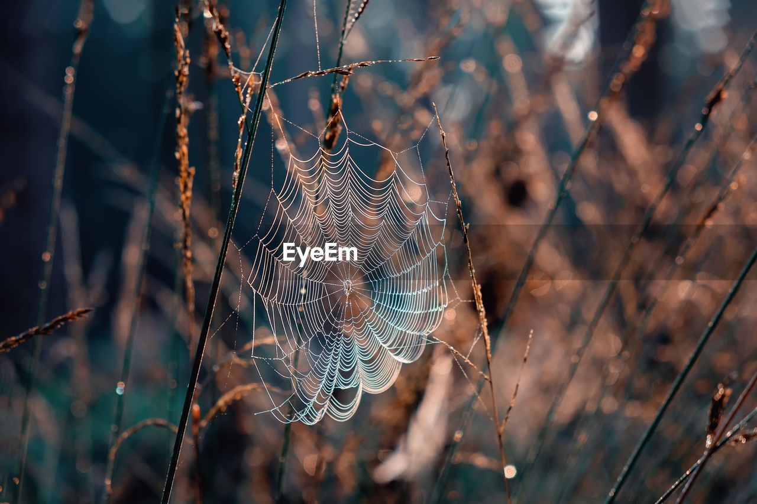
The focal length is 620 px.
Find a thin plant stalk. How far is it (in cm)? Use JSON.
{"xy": [478, 303], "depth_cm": 47.6}
